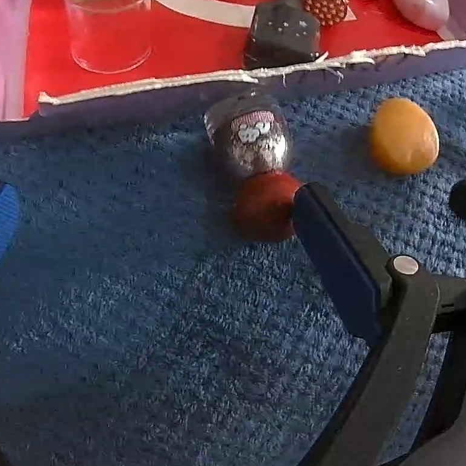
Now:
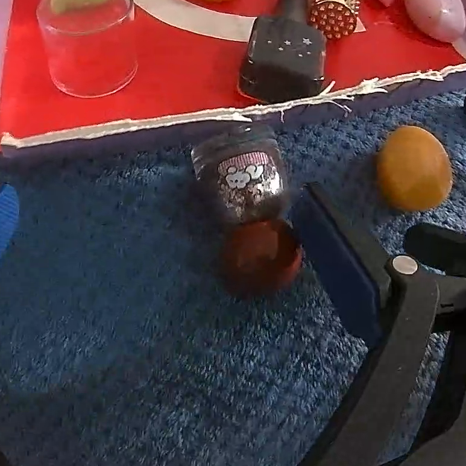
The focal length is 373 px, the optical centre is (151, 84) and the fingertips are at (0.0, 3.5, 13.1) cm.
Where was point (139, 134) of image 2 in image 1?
[161, 94]
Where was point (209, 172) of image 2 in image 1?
[221, 134]
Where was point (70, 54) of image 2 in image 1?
[92, 34]
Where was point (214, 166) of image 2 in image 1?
[226, 125]
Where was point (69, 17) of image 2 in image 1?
[90, 0]
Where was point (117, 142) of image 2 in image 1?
[140, 104]
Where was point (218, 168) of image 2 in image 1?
[230, 126]
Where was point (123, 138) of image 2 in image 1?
[147, 99]
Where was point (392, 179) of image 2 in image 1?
[385, 146]
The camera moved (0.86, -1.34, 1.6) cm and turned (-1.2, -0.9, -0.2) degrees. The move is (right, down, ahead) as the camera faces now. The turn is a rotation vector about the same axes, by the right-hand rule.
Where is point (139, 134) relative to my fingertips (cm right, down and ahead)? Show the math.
In image 1: (161, 94)
Lens distortion: small
With the camera's turn undone = (161, 94) rotated by (1.2, 0.9, 0.2) degrees = (167, 86)
Shift in y = 86 − 134 = -48 px
Pixels from centre = 86 − 84 = 2 px
Depth = (focal length × move down − pixels from centre × move ahead) ÷ shift = (373 × (-1.34) − 2 × 1.6) ÷ (-48) = (-499.82 − 3.2) ÷ (-48) = -503.02 ÷ (-48) = 10.5 cm
Right of the camera = (x − centre x) × depth ÷ focal length = (139 − 151) × 10.5 ÷ 373 = -0.3 cm
Down from the camera = (y − centre y) × depth ÷ focal length = (134 − 84) × 10.5 ÷ 373 = 1.4 cm
From the fingertips = (right, down, depth) − fingertips = (-0.3, 1.4, 10.5) − (0.0, 3.5, 13.1) = (-0.3, -2.1, -2.6) cm
Between the fingers? no
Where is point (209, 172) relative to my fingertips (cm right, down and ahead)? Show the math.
In image 1: (221, 134)
Lens distortion: small
With the camera's turn undone = (221, 134) rotated by (1.2, 0.9, 0.2) degrees = (227, 126)
Shift in y = 126 − 172 = -46 px
Pixels from centre = 126 − 84 = 42 px
Depth = (focal length × move down − pixels from centre × move ahead) ÷ shift = (373 × (-1.34) − 42 × 1.6) ÷ (-46) = (-499.82 − 67.2) ÷ (-46) = -567.02 ÷ (-46) = 12.3 cm
Right of the camera = (x − centre x) × depth ÷ focal length = (209 − 151) × 12.3 ÷ 373 = 1.9 cm
Down from the camera = (y − centre y) × depth ÷ focal length = (172 − 84) × 12.3 ÷ 373 = 2.9 cm
From the fingertips = (right, down, depth) − fingertips = (1.9, 2.9, 12.3) − (0.0, 3.5, 13.1) = (1.9, -0.6, -0.8) cm
Between the fingers? yes
